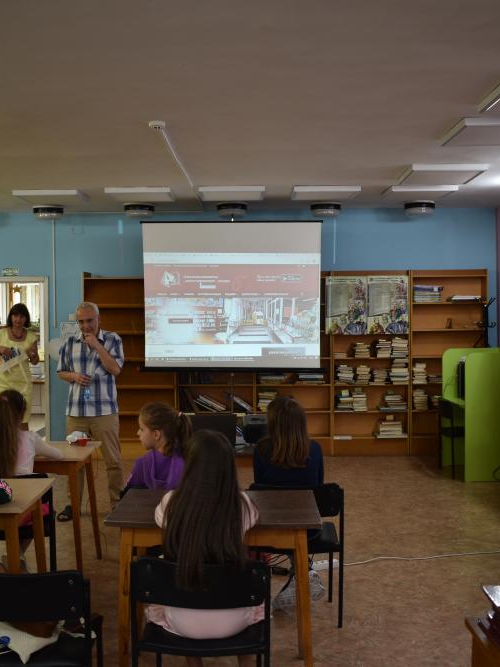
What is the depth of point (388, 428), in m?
7.961
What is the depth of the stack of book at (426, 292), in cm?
796.1
